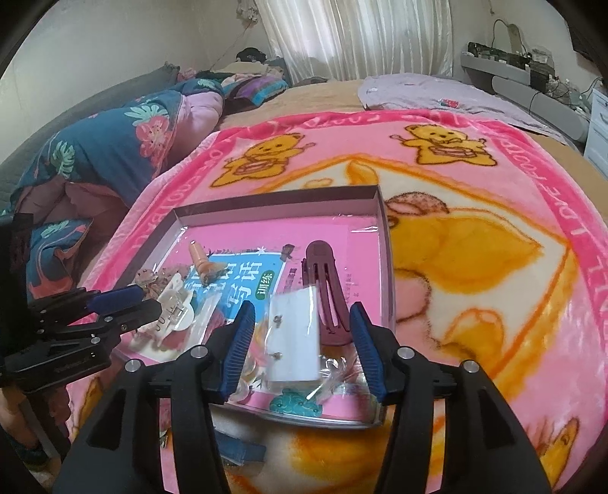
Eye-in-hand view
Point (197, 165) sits 52.6 cm from the camera.
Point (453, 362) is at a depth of 13.1 cm.
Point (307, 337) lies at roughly 14.0 cm from the camera.
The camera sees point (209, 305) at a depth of 19.6 cm.
